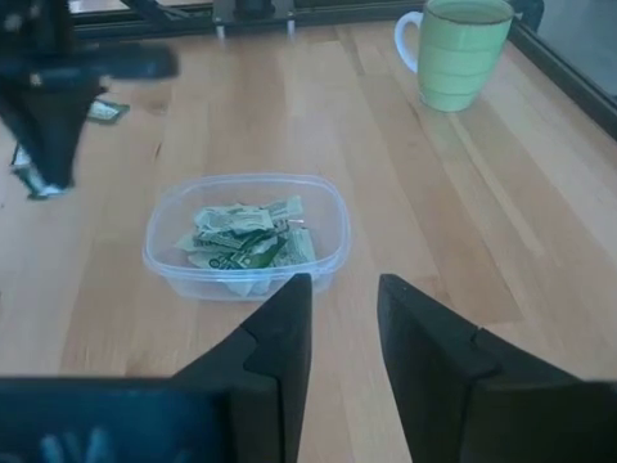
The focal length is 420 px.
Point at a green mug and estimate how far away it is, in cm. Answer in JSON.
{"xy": [463, 26], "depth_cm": 39.8}
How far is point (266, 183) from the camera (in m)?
0.341
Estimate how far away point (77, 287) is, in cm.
32.3
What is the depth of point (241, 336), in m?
0.071
